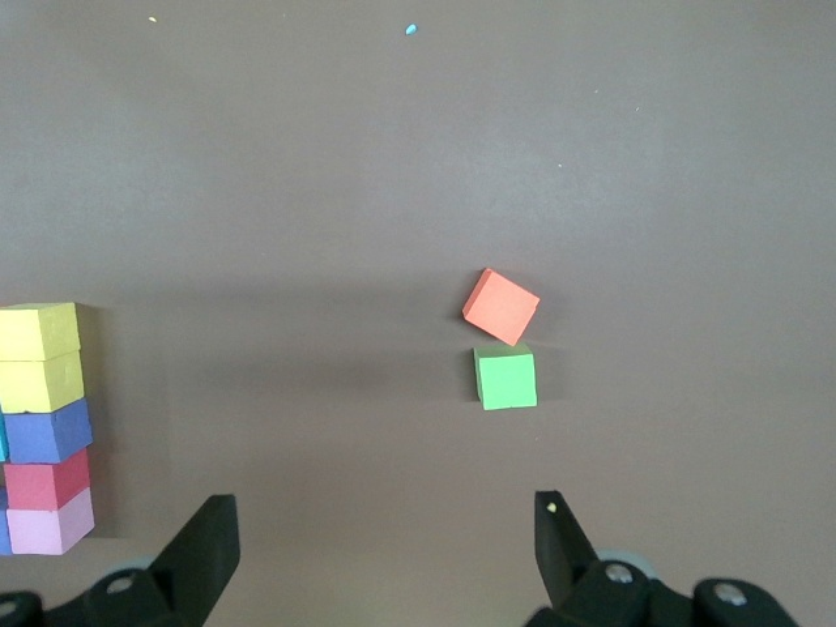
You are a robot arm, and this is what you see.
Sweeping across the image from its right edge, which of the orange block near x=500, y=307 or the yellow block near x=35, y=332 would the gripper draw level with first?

the orange block

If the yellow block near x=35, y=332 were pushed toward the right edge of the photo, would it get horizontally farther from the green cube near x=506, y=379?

no

